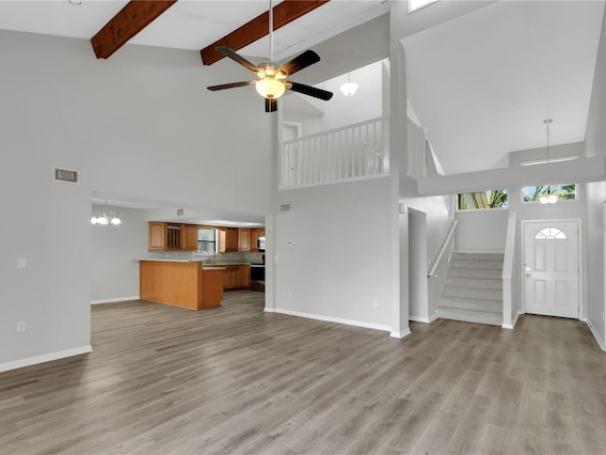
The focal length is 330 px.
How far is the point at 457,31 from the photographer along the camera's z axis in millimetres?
4778

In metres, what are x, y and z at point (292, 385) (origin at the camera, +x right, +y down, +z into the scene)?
(-0.10, 1.57, 3.29)

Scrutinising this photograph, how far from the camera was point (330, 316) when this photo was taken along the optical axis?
603 centimetres

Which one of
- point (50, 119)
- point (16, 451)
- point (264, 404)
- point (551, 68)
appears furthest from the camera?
point (551, 68)

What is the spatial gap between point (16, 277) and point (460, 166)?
27.4 feet

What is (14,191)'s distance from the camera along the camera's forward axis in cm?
369

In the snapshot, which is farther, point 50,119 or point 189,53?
point 189,53

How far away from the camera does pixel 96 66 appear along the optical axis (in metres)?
4.31

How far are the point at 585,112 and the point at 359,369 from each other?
227 inches

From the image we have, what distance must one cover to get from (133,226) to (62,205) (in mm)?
4922

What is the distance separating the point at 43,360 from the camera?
3.85m

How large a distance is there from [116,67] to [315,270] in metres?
4.47

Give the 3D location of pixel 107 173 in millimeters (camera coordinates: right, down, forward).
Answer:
(-2634, -723, 4416)

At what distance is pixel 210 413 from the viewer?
107 inches

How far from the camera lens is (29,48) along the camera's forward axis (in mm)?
3804

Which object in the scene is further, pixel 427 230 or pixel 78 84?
pixel 427 230

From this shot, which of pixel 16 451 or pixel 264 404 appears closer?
pixel 16 451

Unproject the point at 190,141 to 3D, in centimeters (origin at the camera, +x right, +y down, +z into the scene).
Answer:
(-185, -141, 540)

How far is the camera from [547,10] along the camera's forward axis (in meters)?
4.17

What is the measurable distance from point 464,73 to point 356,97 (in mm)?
3370

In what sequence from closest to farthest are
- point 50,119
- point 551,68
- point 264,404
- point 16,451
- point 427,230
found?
point 16,451, point 264,404, point 50,119, point 551,68, point 427,230

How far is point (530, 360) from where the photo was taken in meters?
4.07

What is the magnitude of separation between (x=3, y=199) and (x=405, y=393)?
4.71m
